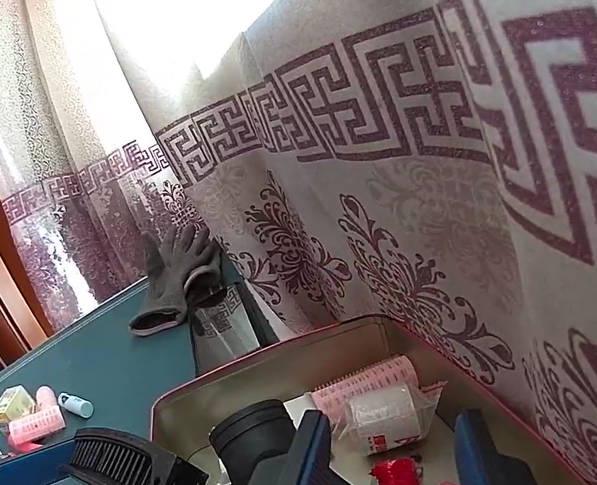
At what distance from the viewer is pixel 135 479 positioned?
130 millimetres

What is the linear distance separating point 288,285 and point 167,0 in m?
0.26

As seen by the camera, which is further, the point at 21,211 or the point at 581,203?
the point at 21,211

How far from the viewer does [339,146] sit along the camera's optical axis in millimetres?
182

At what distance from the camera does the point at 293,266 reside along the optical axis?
38.7cm

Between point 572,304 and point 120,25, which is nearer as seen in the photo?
point 572,304

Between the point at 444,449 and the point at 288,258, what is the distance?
21.3cm

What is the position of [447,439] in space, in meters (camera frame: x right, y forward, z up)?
(0.089, 0.236, -0.120)

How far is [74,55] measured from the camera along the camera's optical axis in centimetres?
67.9

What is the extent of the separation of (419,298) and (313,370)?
4.98 inches

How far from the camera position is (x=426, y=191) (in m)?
0.15

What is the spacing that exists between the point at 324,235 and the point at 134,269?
57.6 cm

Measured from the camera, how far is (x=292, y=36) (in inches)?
6.50

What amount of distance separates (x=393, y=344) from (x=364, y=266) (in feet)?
0.24

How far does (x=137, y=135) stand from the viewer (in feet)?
2.36

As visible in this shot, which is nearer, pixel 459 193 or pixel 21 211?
pixel 459 193

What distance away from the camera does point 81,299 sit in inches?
28.85

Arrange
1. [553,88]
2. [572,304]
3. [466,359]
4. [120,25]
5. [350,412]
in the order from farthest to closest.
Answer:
[120,25], [350,412], [466,359], [572,304], [553,88]

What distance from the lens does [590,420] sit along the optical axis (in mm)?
90

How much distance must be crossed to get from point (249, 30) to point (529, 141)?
0.556 feet

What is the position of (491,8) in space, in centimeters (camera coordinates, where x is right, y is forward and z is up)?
(2.5, 5.3, 3.6)

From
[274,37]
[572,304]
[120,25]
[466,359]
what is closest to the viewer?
[572,304]

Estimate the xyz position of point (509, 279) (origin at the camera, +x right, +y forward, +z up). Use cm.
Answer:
(7.2, 13.7, -1.2)
